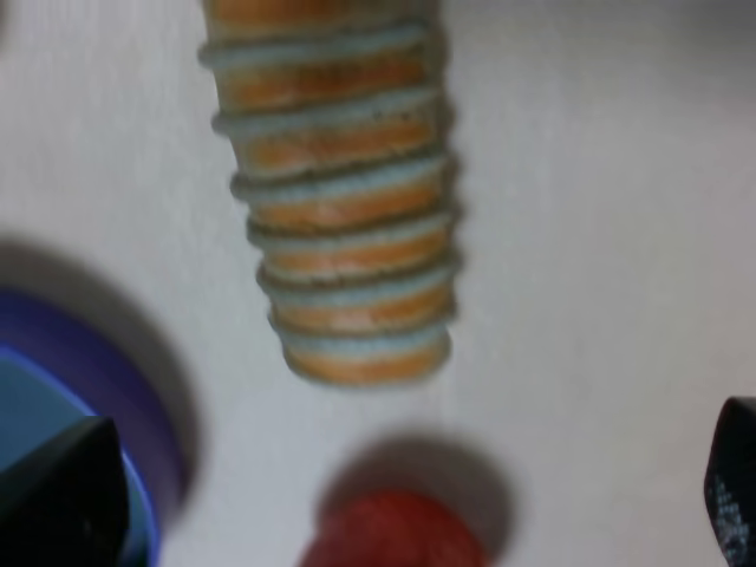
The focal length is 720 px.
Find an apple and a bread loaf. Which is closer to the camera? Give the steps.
Apple: at (396, 538), depth ~ 24.2 cm
Bread loaf: at (344, 200), depth ~ 19.4 cm
Comparison: 19.4 < 24.2
Closer: bread loaf
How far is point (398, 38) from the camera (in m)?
0.188
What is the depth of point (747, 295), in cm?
24.3
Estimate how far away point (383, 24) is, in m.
0.187
